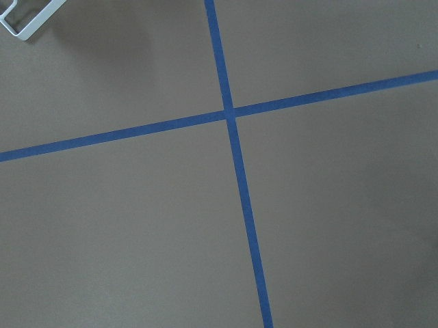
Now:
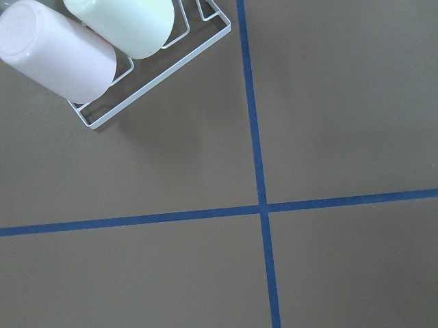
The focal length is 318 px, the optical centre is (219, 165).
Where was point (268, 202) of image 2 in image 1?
[234, 106]
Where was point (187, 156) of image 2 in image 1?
[138, 62]
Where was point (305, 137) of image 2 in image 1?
[272, 25]
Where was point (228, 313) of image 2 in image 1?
[201, 227]
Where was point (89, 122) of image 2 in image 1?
[17, 32]
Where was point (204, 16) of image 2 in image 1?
out of view
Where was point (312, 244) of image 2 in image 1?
[285, 148]
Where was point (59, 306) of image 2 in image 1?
[23, 237]
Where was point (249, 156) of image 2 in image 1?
[209, 54]
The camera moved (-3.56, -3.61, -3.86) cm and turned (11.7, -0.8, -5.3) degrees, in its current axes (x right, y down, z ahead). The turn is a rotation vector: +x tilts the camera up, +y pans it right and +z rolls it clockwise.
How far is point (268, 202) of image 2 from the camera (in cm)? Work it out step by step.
Same point in image 1: (234, 106)
Lens distortion: small
With the camera's turn undone = (234, 106) rotated by (-11.7, 0.8, 5.3) degrees = (241, 173)
Shift in y = 173 - 202 = -29 px
Pixels from centre = 173 - 165 = 8 px
Depth = (focal length × move down - pixels from centre × move ahead) / shift = (318 × (-3.61) - 8 × (-3.86)) / (-29) = (-1147.98 - (-30.88)) / (-29) = -1117.1 / (-29) = 38.5 cm
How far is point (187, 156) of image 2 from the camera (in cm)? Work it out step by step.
Same point in image 1: (138, 62)
Lens distortion: small
With the camera's turn undone = (138, 62) rotated by (-11.7, 0.8, 5.3) degrees = (153, 124)
Shift in x = 153 - 187 = -34 px
Pixels from centre = 153 - 219 = -66 px
Depth = (focal length × move right - pixels from centre × move ahead) / shift = (318 × (-3.56) - (-66) × (-3.86)) / (-34) = (-1132.08 - 254.76) / (-34) = -1386.84 / (-34) = 40.8 cm
